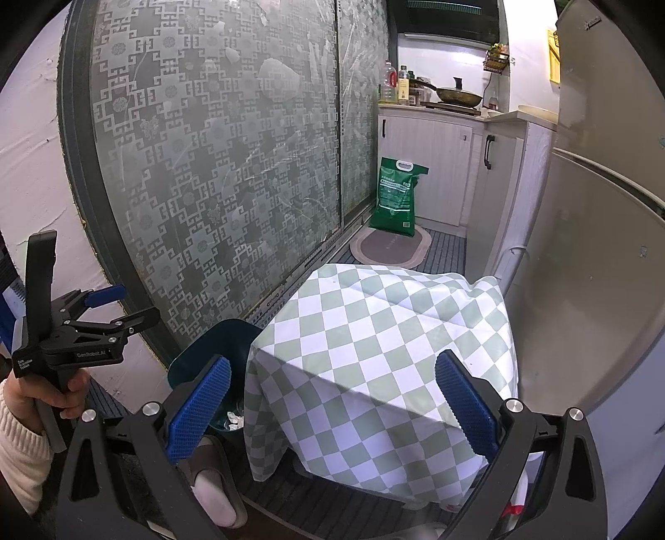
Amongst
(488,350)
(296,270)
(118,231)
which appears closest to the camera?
(488,350)

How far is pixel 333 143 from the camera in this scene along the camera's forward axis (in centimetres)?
91.6

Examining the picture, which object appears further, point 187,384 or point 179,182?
point 179,182

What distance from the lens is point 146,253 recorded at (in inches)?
15.43

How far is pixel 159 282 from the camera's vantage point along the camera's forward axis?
1.438ft

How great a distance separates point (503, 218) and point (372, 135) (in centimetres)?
113.2

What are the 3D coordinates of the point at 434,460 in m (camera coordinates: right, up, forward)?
(0.105, -0.183, 0.197)

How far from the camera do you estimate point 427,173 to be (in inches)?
49.81

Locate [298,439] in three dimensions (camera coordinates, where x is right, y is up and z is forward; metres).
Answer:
(-0.040, -0.191, 0.263)

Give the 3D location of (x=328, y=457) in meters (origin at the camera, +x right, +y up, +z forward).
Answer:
(-0.003, -0.202, 0.241)

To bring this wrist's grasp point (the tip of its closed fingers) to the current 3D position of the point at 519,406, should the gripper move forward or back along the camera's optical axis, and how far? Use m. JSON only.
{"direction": "back", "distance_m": 0.069}

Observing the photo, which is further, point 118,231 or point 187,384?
point 118,231

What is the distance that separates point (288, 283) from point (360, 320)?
61.7 centimetres

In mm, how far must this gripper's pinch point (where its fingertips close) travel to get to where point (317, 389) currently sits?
133

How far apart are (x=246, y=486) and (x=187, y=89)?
90.8 centimetres

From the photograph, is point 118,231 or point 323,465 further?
point 118,231

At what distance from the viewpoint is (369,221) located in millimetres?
1476

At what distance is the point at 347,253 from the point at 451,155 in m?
0.79

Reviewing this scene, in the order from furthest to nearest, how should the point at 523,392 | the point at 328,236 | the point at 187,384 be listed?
the point at 328,236 > the point at 523,392 > the point at 187,384

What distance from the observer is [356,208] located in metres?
1.39

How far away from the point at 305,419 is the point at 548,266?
1.439 feet

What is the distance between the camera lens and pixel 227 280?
0.63m

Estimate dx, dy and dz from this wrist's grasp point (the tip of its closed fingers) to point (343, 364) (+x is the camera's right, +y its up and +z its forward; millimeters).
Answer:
(11, -48, 119)

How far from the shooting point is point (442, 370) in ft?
0.34

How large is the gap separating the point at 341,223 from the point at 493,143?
2.516 ft

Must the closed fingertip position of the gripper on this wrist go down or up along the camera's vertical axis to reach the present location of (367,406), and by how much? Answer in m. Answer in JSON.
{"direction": "down", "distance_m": 0.081}

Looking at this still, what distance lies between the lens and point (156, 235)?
1.329 ft
